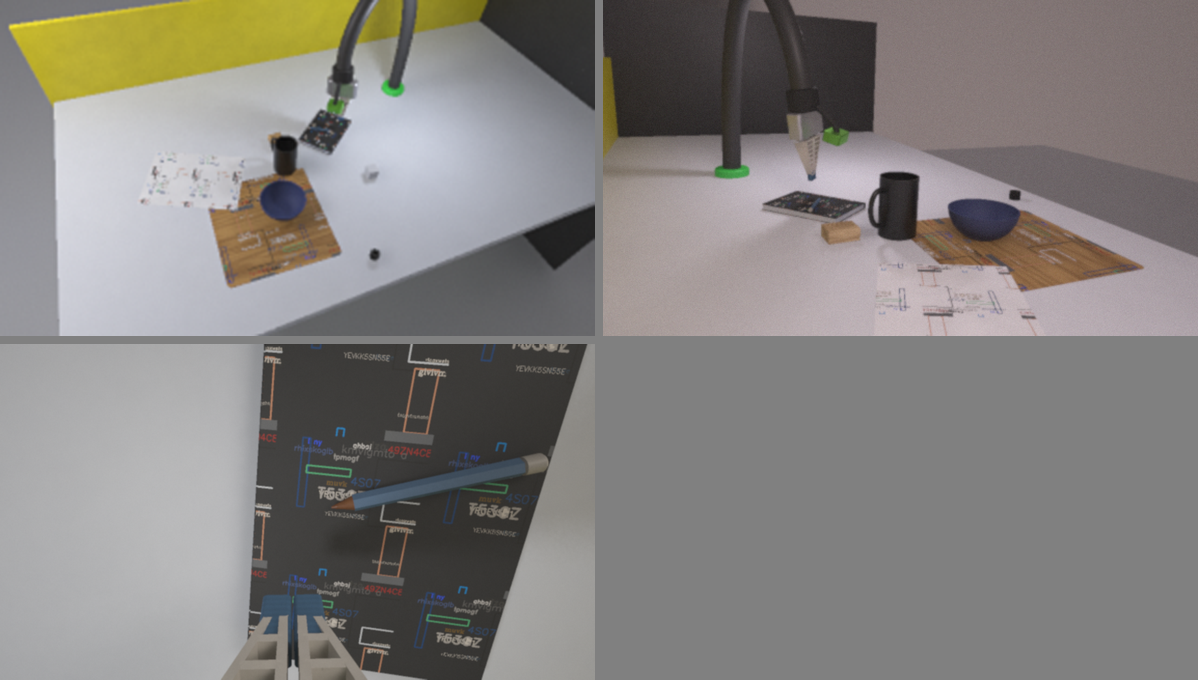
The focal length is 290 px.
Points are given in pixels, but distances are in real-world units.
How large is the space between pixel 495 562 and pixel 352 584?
0.067 m

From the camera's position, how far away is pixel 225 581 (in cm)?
16.6

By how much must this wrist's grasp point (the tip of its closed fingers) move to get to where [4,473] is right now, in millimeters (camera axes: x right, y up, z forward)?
(-163, 57, 57)

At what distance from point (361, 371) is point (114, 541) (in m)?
0.160

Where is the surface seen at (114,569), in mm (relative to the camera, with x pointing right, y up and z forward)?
(-109, -34, 171)

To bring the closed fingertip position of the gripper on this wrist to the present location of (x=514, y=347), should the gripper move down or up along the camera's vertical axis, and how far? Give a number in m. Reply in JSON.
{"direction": "up", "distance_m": 0.099}

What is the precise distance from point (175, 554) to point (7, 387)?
121 mm

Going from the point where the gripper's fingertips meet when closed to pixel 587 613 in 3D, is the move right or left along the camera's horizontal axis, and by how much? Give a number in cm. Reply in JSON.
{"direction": "right", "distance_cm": 15.4}

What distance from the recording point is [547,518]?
141 mm

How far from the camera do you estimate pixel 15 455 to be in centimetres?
15.9

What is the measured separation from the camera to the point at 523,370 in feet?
0.377

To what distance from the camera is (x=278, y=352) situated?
12.2 cm

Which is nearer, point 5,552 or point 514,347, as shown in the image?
point 514,347

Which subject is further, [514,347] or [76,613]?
[76,613]

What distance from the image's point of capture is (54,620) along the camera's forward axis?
18.5 cm

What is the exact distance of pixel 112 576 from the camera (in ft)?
0.565

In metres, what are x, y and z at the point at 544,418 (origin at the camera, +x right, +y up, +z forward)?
(0.102, 0.039, 0.119)

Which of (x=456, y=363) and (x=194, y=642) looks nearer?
(x=456, y=363)

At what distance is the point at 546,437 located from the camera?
0.120m

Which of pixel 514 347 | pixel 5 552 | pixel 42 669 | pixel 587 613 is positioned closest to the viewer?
pixel 514 347

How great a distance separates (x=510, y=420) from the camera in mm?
120

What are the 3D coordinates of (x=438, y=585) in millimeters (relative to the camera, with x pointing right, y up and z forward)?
(69, -36, 141)

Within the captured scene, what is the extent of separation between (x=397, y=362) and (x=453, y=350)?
0.87 inches

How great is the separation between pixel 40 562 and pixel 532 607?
0.281 m

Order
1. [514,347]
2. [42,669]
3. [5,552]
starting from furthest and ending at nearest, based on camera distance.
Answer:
[42,669]
[5,552]
[514,347]

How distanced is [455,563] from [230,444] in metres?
0.124

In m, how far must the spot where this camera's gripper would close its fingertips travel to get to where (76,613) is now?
0.160
